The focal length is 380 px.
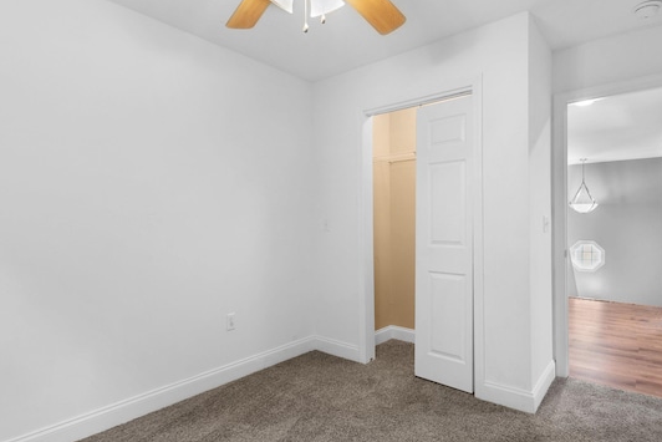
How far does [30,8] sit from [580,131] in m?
6.16

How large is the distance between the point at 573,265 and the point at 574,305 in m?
2.83

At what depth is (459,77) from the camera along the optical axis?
2541 millimetres

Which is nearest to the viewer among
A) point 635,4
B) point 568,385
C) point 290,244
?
point 635,4

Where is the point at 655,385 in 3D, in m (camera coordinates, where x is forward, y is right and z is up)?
(2.53, 2.34, -1.18)

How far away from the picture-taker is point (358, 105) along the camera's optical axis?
316cm

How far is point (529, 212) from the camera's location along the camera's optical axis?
2245mm

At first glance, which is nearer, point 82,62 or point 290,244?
point 82,62

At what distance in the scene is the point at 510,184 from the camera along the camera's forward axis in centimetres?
231

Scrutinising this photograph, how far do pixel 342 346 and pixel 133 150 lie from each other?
2.17 m

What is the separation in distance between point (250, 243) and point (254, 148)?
2.45 ft

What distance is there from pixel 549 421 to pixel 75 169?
9.95 feet

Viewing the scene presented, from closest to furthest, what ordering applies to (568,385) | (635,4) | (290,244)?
(635,4), (568,385), (290,244)

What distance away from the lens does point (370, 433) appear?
204 centimetres

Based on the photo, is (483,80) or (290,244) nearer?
(483,80)

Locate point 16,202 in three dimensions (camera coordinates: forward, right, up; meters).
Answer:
(2.00, -1.55, 0.09)

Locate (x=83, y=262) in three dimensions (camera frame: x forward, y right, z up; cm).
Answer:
(219, -136, -23)

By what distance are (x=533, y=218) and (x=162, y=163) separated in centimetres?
239

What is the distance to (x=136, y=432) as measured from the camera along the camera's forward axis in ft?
7.16

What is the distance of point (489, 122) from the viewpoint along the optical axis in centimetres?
240

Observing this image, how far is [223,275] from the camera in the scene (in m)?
2.84

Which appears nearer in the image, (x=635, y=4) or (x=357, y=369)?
(x=635, y=4)

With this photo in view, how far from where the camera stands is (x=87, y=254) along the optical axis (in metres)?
2.21
